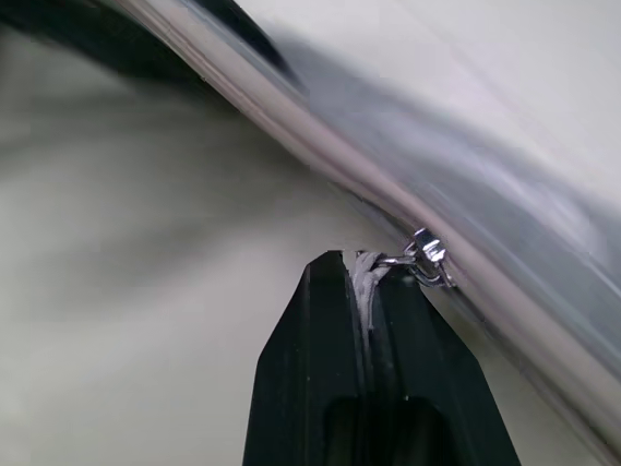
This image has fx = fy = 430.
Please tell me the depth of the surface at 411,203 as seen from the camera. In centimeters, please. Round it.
The surface at 411,203 sits about 8 centimeters away.
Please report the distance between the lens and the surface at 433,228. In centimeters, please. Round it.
8 centimeters from the camera.
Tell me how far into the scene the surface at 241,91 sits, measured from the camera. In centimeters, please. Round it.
I'd say 9 centimeters.
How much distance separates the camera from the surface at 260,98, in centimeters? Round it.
8 centimeters.
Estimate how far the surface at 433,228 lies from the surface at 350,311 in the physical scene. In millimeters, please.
Close to 23 millimeters.
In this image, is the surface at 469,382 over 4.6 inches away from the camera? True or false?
false
